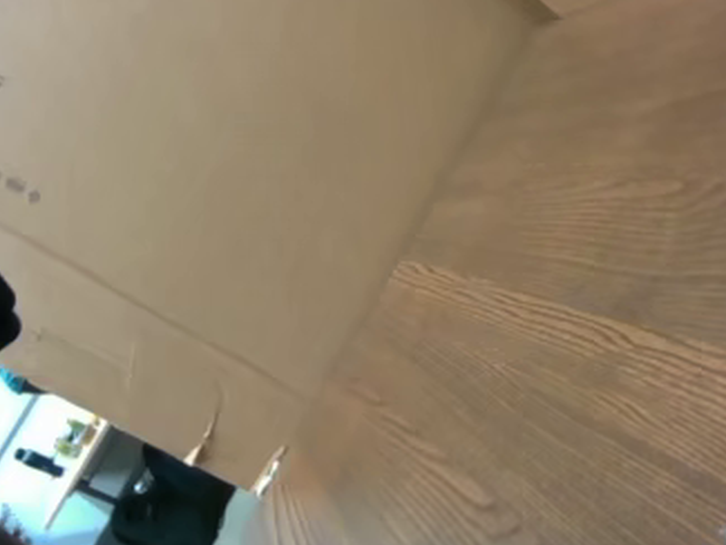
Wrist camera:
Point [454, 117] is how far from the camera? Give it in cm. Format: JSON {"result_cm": 100.7}
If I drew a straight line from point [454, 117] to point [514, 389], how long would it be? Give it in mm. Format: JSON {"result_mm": 516}
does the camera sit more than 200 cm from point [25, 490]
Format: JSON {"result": true}
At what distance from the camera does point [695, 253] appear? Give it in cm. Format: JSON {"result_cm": 49.7}
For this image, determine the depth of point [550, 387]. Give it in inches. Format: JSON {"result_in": 22.0}
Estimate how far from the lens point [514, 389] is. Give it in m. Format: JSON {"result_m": 0.596}
